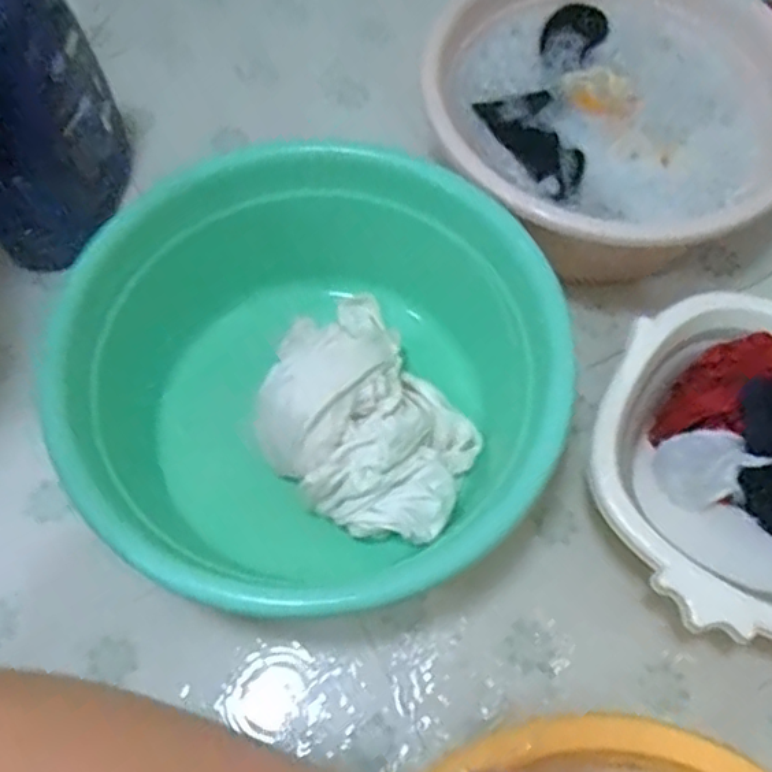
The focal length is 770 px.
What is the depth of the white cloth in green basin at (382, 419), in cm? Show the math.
Endpoints: (284, 336), (439, 534)
True span ≈ 21.4 cm
Span in the image = √((439 - 284)² + (534 - 336)²) = 251 px
Depth = focal length × true span / span in the image = 770 × 21.4 / 251 = 65.6 cm
